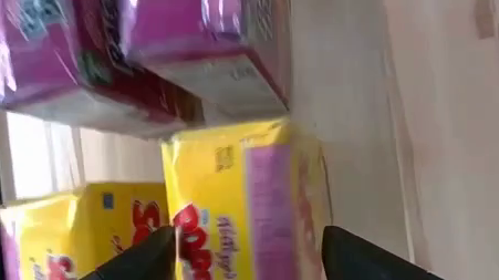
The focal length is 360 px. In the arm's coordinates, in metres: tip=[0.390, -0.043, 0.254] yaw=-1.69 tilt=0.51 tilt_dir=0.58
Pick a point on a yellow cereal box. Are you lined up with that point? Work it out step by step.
Yellow cereal box: at (246, 239)
Going straight down, the gripper lands at: (254, 243)
Gap right in the picture: about 0.001 m
Gap up in the picture: about 0.002 m
Picture right, in the arm's axes = (cos(yaw), sin(yaw)) = (cos(-1.69), sin(-1.69)) = (-0.119, -0.993)
Picture up, in the arm's axes = (-sin(yaw), cos(yaw)) = (0.993, -0.119)
Move = gap right * picture right + gap up * picture up = 0.001 * (-0.119, -0.993) + 0.002 * (0.993, -0.119) = (0.002, -0.001) m
Target = tip + move = (0.390, -0.043) + (0.002, -0.001) = (0.392, -0.044) m
Length of the move = sqrt(0.002^2 + (-0.001)^2) = 0.002 m
Lined up (within 0.02 m)? 0.002 < 0.02, so yes
